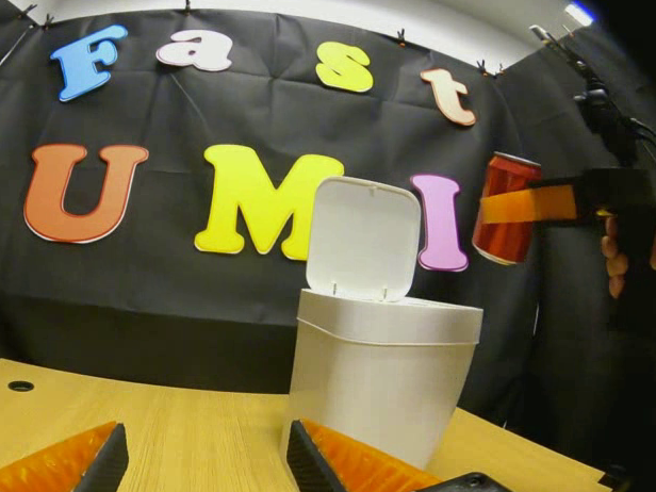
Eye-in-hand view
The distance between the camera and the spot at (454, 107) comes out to one hundred one centimetres.
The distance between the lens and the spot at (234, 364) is sixty-six centimetres.
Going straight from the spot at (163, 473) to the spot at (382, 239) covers forty-seven centimetres.
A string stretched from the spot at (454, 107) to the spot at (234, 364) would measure one hundred ten centimetres.
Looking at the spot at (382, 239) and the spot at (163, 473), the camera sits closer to the spot at (163, 473).
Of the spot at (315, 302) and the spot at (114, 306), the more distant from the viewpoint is the spot at (114, 306).
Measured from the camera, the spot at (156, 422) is forty-one centimetres away.
